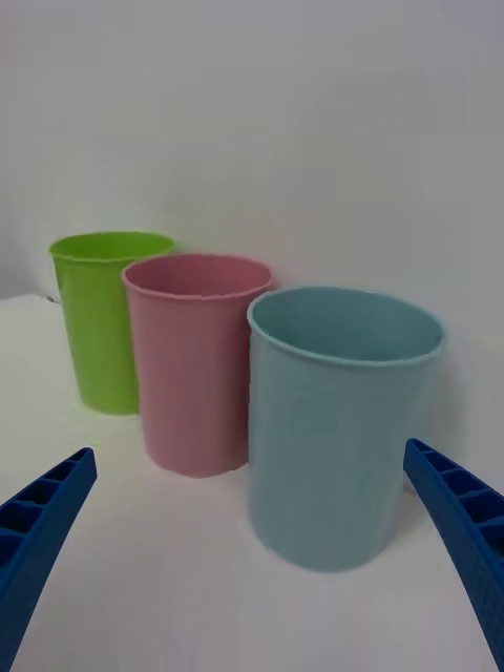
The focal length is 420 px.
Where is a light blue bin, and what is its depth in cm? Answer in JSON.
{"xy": [335, 400], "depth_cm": 29.3}
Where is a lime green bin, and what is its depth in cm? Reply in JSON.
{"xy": [93, 297], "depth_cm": 49.7}
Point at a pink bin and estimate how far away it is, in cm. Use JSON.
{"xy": [191, 332], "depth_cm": 39.4}
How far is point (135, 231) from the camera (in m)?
0.63
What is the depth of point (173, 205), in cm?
57.2
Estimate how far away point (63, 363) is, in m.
0.70
